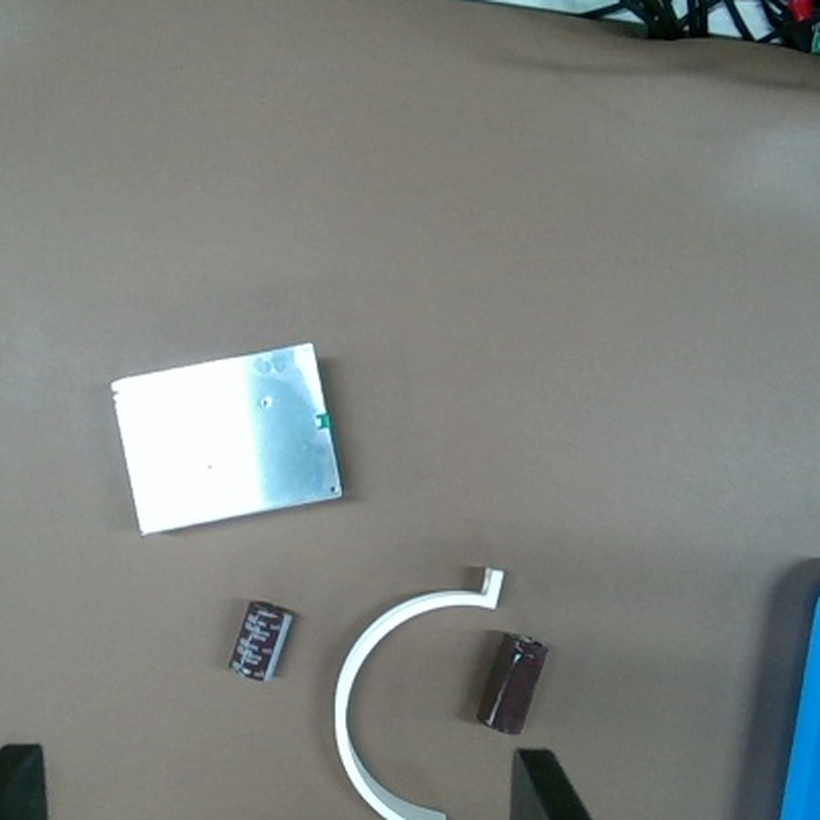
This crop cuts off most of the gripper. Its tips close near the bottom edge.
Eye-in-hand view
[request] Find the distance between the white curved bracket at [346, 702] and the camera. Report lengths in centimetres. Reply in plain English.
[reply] Looks like 52 cm.
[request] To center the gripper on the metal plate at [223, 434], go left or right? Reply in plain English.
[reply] Left, I think.
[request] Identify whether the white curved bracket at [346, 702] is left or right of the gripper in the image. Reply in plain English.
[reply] Right, that's it.
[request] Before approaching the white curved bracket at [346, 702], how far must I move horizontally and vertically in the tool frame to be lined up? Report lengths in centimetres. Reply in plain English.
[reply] Go 2 cm right and 11 cm down.
